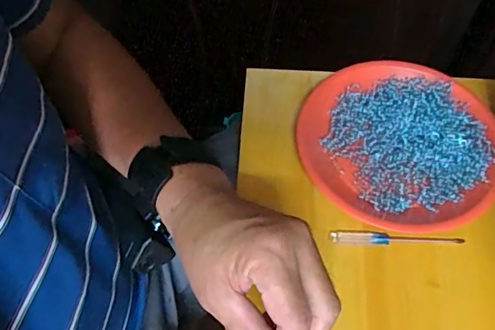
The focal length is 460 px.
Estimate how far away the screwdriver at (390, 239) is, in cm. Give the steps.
Edges: (329, 237), (462, 238)
Real size across the view: about 12.3 cm
Size in pixels = sqrt((462 - 329)^2 + (238 - 237)^2) = 133 px
Depth = focal length * real size / size in pixels = 460 * 12.3 / 133 = 42.5 cm
